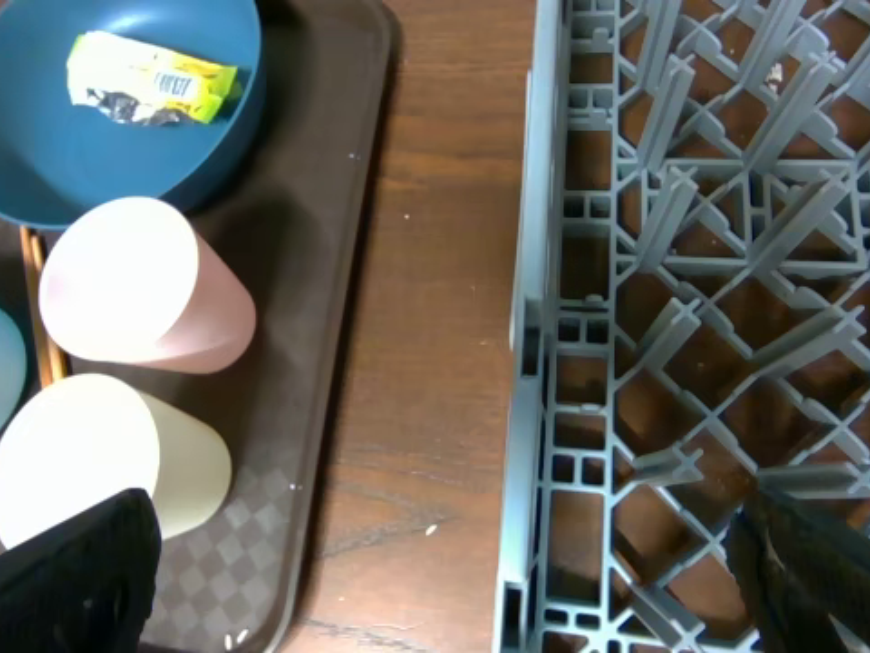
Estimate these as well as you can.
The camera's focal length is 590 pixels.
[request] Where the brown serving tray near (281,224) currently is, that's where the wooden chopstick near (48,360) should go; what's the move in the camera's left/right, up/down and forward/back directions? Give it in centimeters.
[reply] 13.8 cm right / 8.1 cm up / 0.5 cm forward
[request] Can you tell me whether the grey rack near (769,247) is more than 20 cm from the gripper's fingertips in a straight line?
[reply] yes
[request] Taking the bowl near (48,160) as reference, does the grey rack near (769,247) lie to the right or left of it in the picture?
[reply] right
